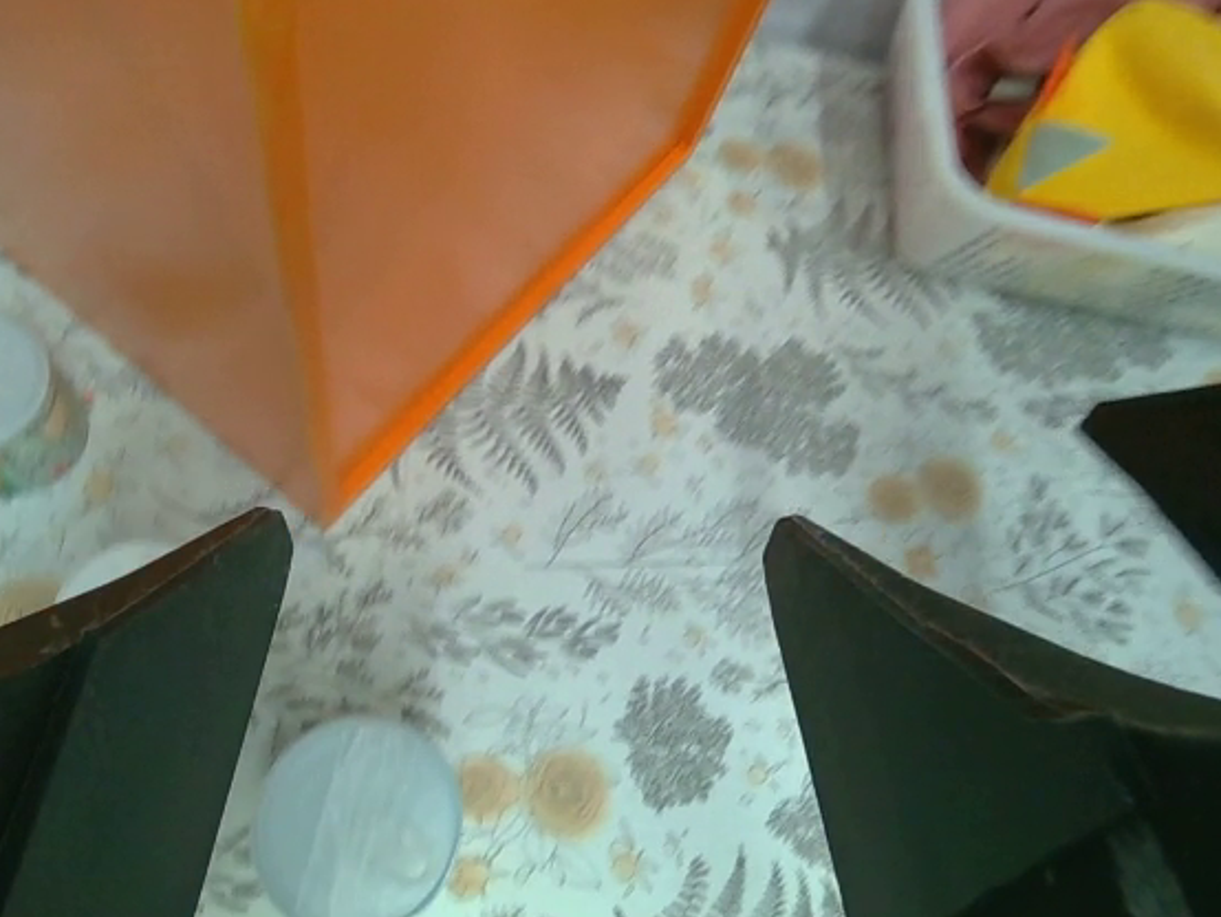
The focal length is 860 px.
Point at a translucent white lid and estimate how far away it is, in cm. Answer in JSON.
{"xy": [360, 810], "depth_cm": 30.7}
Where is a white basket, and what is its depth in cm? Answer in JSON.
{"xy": [957, 230], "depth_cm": 49.3}
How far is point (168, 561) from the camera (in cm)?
11.9
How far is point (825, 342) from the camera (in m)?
0.53
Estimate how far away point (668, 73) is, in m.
0.42
